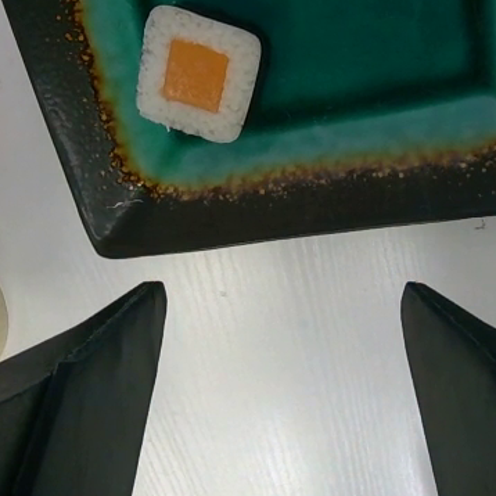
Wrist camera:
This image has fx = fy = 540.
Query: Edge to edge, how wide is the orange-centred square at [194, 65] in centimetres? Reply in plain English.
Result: The real-world width of the orange-centred square at [194, 65] is close to 2.1 centimeters.
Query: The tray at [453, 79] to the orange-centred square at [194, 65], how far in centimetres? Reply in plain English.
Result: The distance of the tray at [453, 79] from the orange-centred square at [194, 65] is about 9.0 centimeters.
